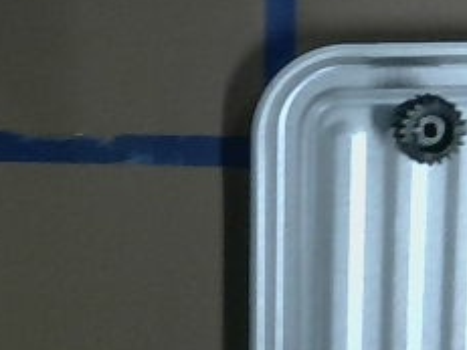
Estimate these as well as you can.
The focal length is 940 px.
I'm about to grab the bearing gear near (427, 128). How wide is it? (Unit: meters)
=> About 0.021m, judging by the image.
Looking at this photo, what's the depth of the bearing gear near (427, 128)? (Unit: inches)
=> Close to 11.4in.
